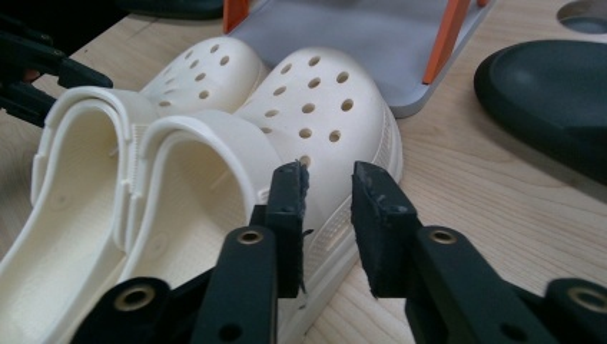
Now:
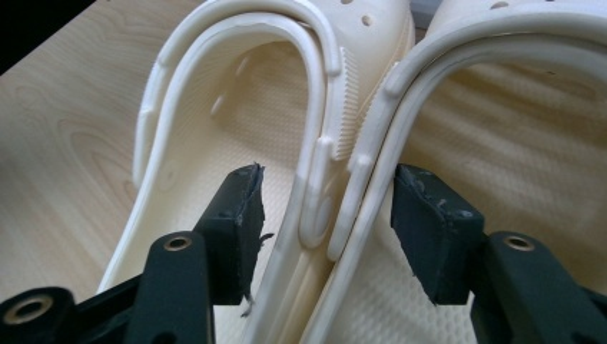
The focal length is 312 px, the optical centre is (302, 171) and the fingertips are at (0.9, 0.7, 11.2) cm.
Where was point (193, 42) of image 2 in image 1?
[65, 113]
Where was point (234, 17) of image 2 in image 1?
[83, 101]
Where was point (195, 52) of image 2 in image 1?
[67, 119]
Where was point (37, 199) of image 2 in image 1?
out of view
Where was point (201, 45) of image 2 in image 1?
[69, 115]
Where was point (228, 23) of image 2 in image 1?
[81, 104]
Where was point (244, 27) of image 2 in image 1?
[89, 108]
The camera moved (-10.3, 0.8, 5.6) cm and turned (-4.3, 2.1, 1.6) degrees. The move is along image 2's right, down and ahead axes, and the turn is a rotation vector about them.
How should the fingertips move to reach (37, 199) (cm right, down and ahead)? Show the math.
Match in image 1: out of view, so can't triangulate
Depth: about 23.3 cm
Right of the camera: about -20.0 cm
Down from the camera: about 2.1 cm
From the fingertips = (right, down, depth) - fingertips = (-20.0, 2.1, 23.3) - (0.9, 0.7, 11.2) = (-20.9, 1.4, 12.1) cm
Between the fingers? no
